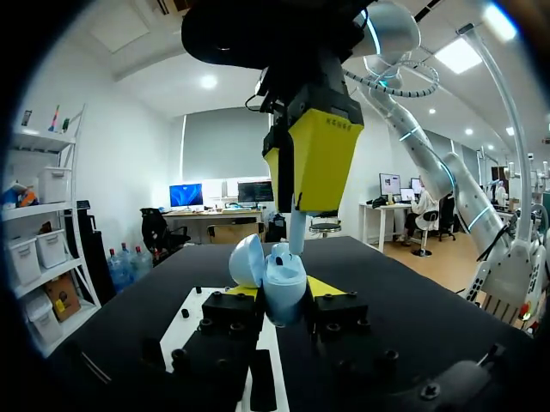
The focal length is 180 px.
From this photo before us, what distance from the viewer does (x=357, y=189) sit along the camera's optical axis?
280.2 centimetres

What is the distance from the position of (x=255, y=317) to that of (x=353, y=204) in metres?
2.986

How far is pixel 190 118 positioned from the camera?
274.4cm

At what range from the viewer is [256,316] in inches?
3.01

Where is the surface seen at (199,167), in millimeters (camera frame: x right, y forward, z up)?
(-1455, 2851, 726)

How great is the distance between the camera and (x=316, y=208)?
0.239ft

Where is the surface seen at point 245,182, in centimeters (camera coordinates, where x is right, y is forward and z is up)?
(-63.2, 292.6, 44.9)

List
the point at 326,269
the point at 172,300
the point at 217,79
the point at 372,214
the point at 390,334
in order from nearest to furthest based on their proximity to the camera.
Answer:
1. the point at 390,334
2. the point at 172,300
3. the point at 326,269
4. the point at 217,79
5. the point at 372,214

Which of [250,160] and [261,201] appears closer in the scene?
[261,201]

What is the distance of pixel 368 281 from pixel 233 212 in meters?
2.095

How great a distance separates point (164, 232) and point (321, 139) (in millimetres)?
2233

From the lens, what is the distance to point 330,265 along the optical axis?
0.435 metres

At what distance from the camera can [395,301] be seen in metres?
0.239

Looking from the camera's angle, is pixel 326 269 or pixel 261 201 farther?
pixel 261 201

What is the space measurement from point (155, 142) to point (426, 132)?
5718mm

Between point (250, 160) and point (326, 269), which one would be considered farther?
point (250, 160)

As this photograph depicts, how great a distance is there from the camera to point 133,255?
4.427 ft

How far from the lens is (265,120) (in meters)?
2.855

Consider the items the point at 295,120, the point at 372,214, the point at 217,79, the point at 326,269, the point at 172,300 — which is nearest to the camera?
the point at 295,120

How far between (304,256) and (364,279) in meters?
0.212

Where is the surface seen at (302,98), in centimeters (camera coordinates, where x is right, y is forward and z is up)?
(0.8, 6.1, 4.4)

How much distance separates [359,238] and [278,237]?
1370 mm

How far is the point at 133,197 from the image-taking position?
6.003ft
